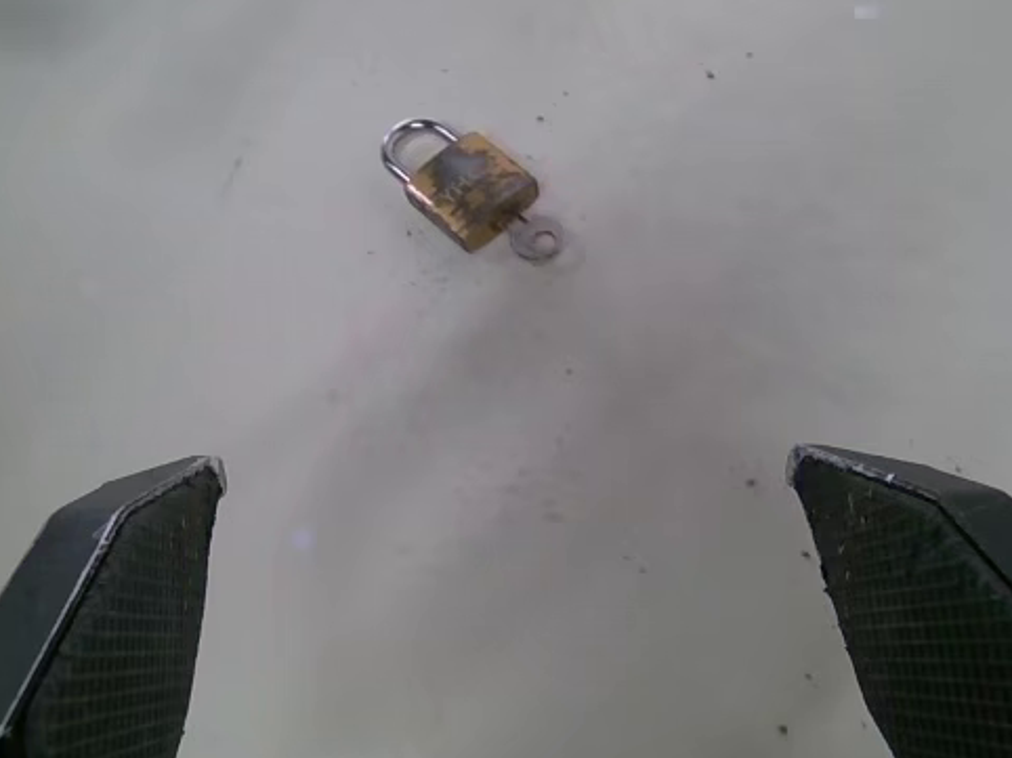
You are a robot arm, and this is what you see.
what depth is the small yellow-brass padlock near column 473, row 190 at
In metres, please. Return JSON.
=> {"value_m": 0.177}
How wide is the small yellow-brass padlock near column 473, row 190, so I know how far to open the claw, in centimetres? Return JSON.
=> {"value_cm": 2.2}
